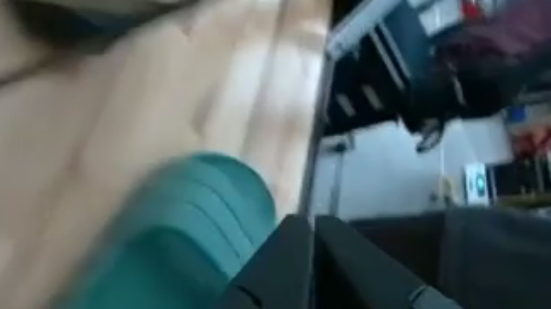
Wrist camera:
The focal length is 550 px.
Input: distance point x=291, y=241 and point x=512, y=236
(in mm)
Output: about 677mm
Input: Can you tell if point x=250, y=272 is more than 50mm away from the camera? True or false?
Output: true
Input: Which of point x=291, y=241 and point x=41, y=124 is at the front, depth-wise?
Output: point x=291, y=241
Input: how far between point x=363, y=140 and point x=286, y=56
(in mm)
Output: about 2455mm
Input: Point x=363, y=140 nearer to the lens than point x=286, y=56? True or false?
Output: false
Input: Find the distance between point x=512, y=236 and the camera. (in mm)
Output: about 692mm
Input: I'd like the distance from the camera to point x=45, y=269. (in mm)
Output: about 274mm
Input: What is the true 3D distance from point x=250, y=272 to point x=45, y=269? (in mm)
Output: about 230mm
